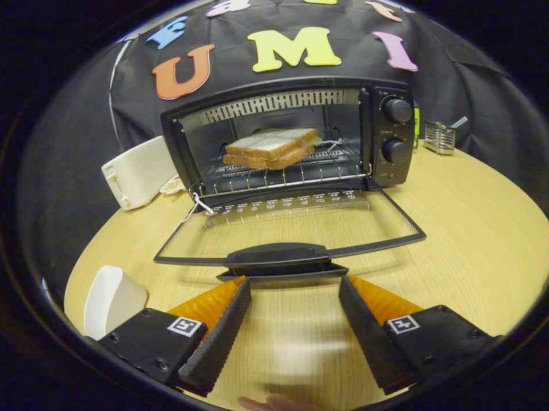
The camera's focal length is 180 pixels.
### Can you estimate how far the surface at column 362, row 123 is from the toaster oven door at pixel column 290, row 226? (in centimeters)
Somewhere around 17.8 centimeters.

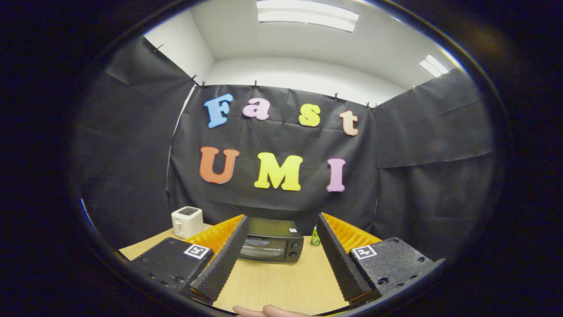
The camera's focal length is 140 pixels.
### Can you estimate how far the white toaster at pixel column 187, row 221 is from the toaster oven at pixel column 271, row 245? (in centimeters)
Somewhere around 43.6 centimeters.

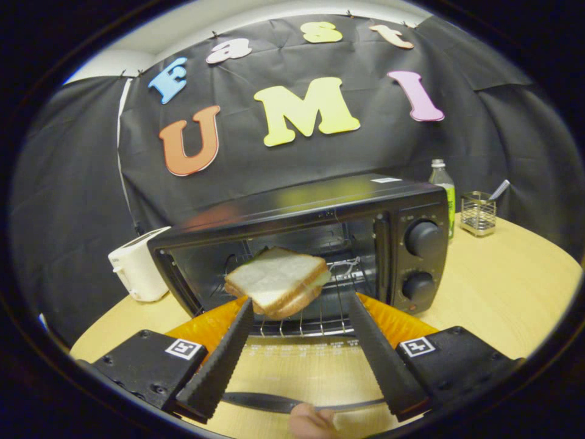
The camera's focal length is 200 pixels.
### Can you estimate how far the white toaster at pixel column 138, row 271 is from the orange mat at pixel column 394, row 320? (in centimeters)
Somewhere around 48.7 centimeters.

